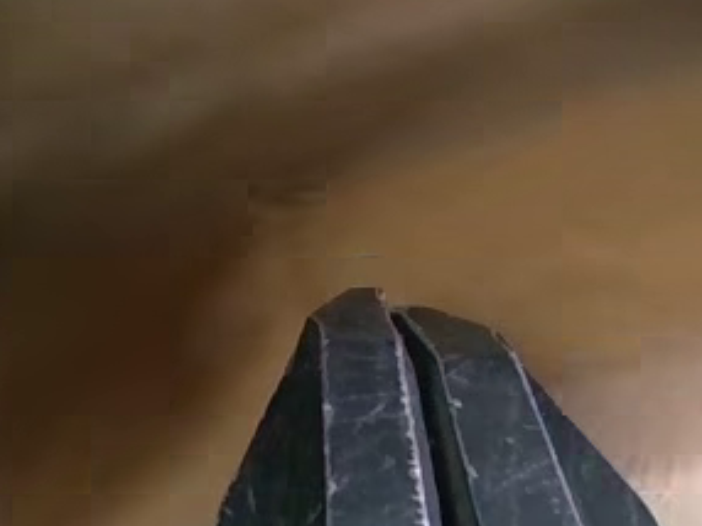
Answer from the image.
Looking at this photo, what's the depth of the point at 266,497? approx. 6.9cm
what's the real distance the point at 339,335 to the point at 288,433 approx. 1.1cm
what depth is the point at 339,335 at approx. 8.1cm
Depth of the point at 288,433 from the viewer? approx. 7.3cm
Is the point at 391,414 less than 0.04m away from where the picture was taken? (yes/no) no
